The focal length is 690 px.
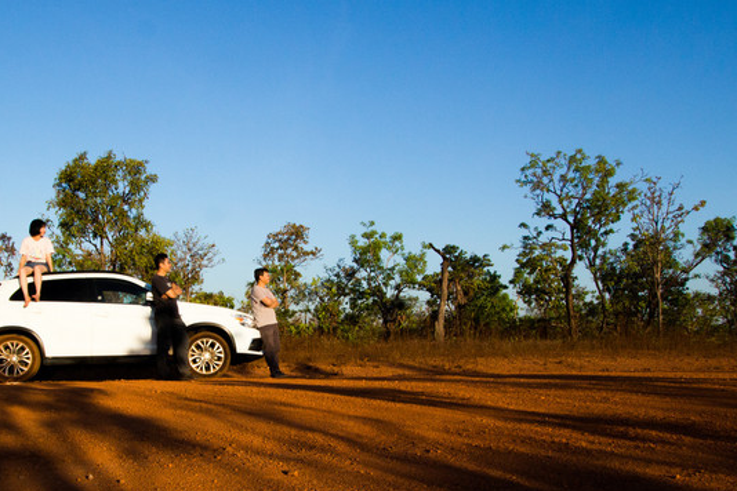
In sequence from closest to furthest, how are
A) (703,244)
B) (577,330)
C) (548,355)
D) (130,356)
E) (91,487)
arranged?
(91,487), (130,356), (548,355), (577,330), (703,244)

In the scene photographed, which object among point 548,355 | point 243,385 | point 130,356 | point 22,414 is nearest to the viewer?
point 22,414

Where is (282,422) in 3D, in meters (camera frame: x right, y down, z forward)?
(-0.71, 1.46, 5.53)

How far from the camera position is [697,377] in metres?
10.4

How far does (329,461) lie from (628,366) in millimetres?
11697

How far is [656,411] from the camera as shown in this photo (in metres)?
6.41

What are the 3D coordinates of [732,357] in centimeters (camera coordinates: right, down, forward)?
(753, 248, 1583)

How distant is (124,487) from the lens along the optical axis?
3.70 meters

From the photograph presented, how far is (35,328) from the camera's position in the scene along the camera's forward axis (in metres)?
9.75

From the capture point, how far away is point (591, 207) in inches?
1408

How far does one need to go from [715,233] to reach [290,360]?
3346cm

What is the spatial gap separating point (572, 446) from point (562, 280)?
32.3 m

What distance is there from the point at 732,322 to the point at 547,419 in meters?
40.2

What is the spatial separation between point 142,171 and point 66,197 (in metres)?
3.03

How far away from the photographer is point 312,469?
4.20 meters

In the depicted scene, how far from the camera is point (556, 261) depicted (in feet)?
119

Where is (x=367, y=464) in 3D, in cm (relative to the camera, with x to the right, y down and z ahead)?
(-1, 141, 436)

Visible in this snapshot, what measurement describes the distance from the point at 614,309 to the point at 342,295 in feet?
51.2

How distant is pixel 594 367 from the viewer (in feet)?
48.0

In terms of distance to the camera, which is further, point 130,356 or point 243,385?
point 130,356

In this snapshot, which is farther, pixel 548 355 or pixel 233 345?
pixel 548 355

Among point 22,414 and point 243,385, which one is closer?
point 22,414

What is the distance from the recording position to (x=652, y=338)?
709 inches
